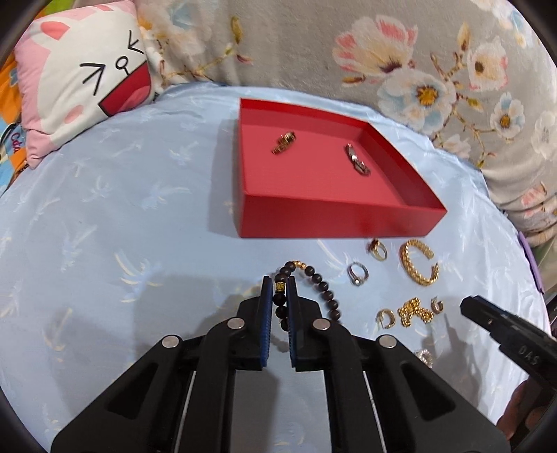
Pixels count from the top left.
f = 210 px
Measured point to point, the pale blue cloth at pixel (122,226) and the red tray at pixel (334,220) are 18.8 centimetres apart.
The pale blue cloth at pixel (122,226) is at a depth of 15.5 centimetres.
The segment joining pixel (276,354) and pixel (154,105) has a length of 44.5 centimetres.
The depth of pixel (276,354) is 12.1 centimetres.
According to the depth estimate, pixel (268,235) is 18.1 centimetres from the camera.
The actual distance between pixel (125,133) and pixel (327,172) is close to 32.6 centimetres.
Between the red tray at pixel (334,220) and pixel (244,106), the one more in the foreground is the red tray at pixel (334,220).
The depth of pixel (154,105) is 31.8 centimetres.
